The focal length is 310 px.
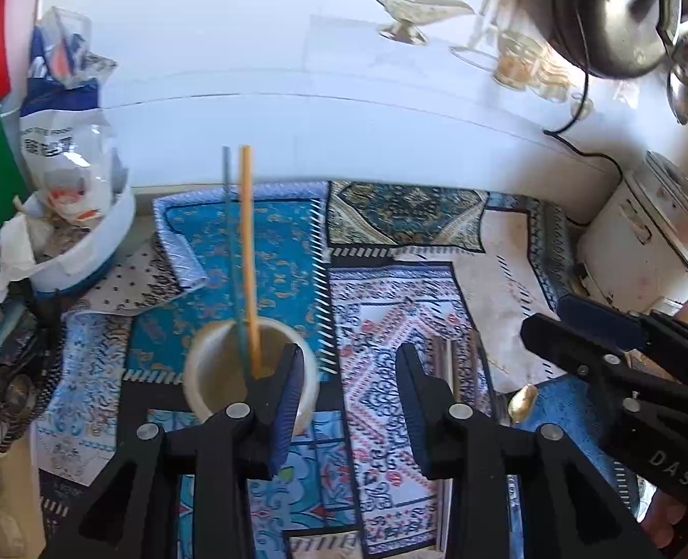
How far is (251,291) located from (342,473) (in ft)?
0.589

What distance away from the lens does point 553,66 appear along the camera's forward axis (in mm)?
252

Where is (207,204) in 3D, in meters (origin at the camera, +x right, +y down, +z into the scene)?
(-0.181, -0.098, 0.372)

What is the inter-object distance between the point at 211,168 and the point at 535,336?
388mm

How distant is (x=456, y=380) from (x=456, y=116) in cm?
31.1

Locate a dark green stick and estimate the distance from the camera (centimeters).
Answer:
[229,233], 38.4 centimeters

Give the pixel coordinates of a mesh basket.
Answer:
(17,348)

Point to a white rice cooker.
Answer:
[652, 236]

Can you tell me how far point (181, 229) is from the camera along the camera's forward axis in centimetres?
37.1

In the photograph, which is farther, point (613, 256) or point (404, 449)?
point (613, 256)

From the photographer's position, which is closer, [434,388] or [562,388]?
[434,388]

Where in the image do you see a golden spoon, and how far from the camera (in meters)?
(522, 398), 0.294 meters

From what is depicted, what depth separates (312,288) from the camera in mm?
355

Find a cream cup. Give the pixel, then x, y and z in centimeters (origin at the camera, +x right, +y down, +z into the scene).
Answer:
[209, 378], at (-9.8, 7.1, 20.1)

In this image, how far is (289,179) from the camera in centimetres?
38.7

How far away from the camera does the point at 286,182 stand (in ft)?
1.220

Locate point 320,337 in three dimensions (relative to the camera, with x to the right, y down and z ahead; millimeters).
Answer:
(-25, 61, 320)

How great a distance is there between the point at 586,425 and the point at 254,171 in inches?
21.90

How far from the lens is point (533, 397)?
294 mm

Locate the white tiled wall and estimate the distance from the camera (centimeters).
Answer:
(350, 75), 28.1 centimeters

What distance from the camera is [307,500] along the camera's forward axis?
21.9cm

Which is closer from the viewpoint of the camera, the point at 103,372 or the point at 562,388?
the point at 103,372

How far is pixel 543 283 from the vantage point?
16.84 inches
